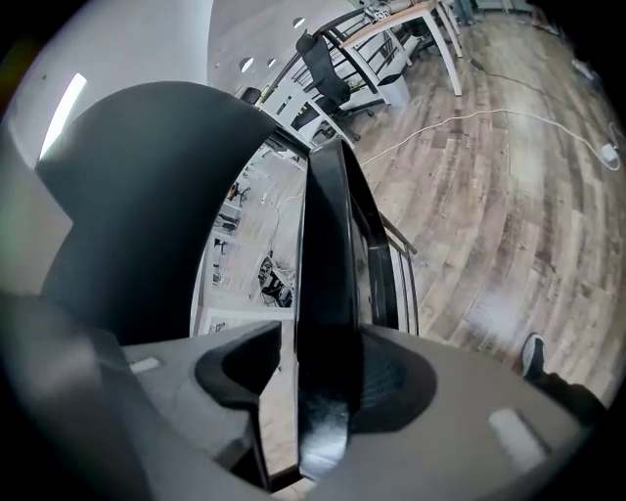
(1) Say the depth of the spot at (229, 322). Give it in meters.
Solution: about 2.292 m
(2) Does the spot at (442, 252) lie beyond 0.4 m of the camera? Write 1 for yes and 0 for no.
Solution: 1
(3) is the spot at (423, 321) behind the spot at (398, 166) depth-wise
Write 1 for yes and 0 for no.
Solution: 0
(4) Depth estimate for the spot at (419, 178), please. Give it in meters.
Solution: about 0.734 m
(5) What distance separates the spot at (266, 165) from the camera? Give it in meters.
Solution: about 3.701 m
